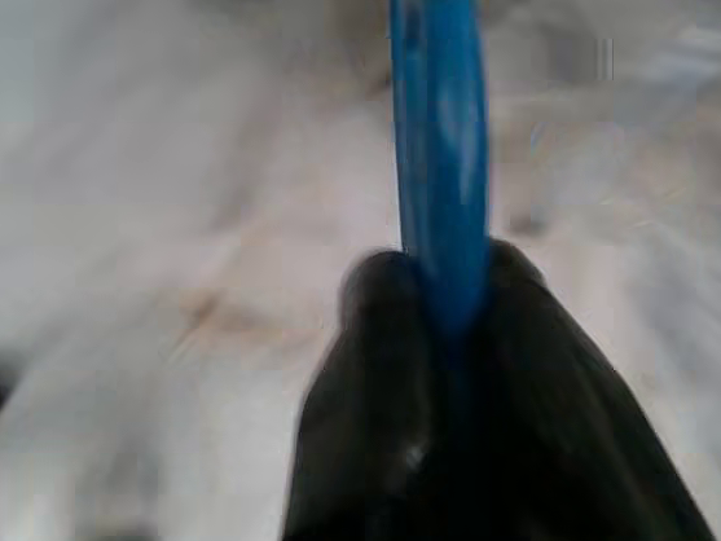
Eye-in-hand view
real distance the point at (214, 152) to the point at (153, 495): 530 mm.
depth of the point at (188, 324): 774 mm.
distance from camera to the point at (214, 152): 881 mm.
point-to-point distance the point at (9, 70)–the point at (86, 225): 316 mm.
